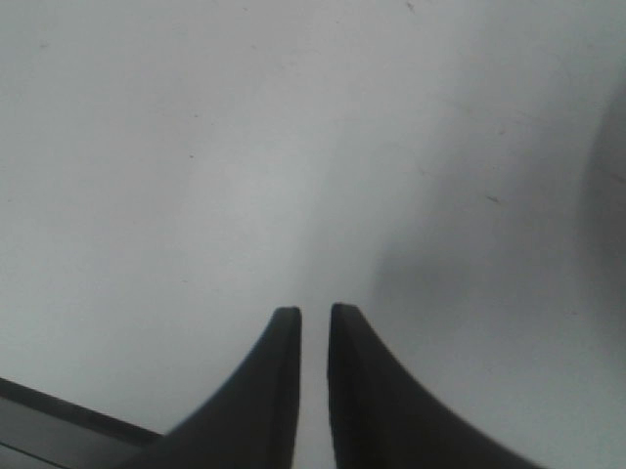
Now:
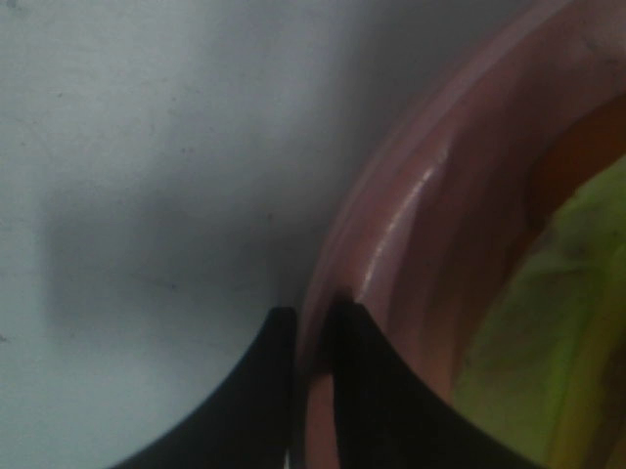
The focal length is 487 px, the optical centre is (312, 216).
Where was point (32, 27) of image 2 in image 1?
[606, 23]
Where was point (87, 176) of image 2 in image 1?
[609, 110]
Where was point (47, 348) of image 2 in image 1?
[544, 223]
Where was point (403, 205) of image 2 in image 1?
out of view
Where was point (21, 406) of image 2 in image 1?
[510, 264]
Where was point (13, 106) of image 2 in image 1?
[580, 65]
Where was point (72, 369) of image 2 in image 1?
[555, 243]
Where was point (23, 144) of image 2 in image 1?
[578, 86]
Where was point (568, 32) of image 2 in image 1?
out of view
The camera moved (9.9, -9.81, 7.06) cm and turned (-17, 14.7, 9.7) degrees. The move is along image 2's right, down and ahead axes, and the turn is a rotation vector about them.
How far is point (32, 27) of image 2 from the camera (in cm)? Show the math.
In image 1: (606, 23)
Lens distortion: small
Corrected for the turn = (606, 23) rotated by (17, -14.7, -9.7) degrees = (443, -180)
Shift in x = 443 - 32 = 411 px
Pixels from centre = 443 - 312 = 131 px
Depth = (focal length × move right - pixels from centre × move ahead) / shift = (487 × 9.9 - 131 × 7.06) / 411 = (4821.3 - 924.86) / 411 = 3896.44 / 411 = 9.5 cm
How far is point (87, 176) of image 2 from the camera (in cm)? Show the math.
In image 1: (609, 110)
Lens distortion: small
Corrected for the turn = (609, 110) rotated by (17, -14.7, -9.7) degrees = (449, -75)
Shift in x = 449 - 87 = 362 px
Pixels from centre = 449 - 312 = 137 px
Depth = (focal length × move right - pixels from centre × move ahead) / shift = (487 × 9.9 - 137 × 7.06) / 362 = (4821.3 - 967.22) / 362 = 3854.08 / 362 = 10.6 cm
